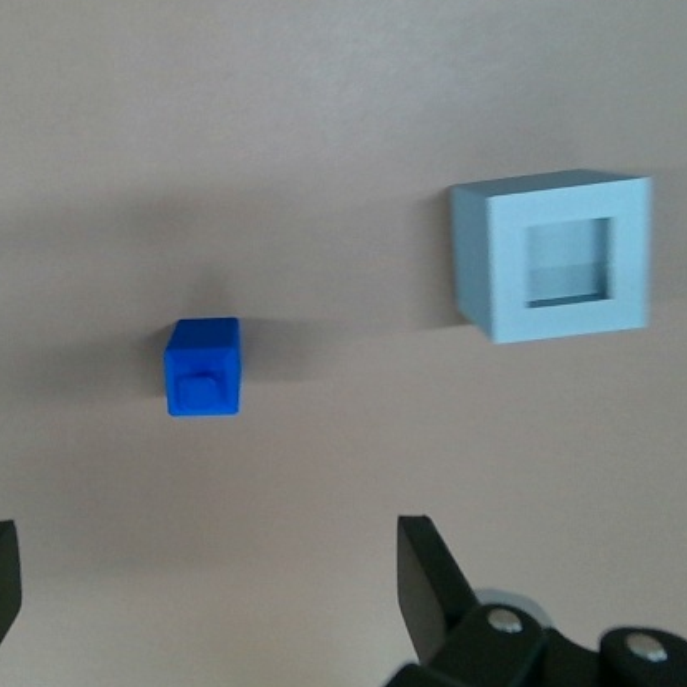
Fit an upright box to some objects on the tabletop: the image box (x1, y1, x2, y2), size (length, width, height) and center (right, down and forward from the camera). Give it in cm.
- blue block: [452, 171, 651, 343]; [9.9, 9.5, 7.7]; [12.5, -6.2, 42.9] cm
- blue block: [164, 318, 242, 417]; [5.0, 4.7, 7.2]; [-9.2, 1.2, 42.8] cm

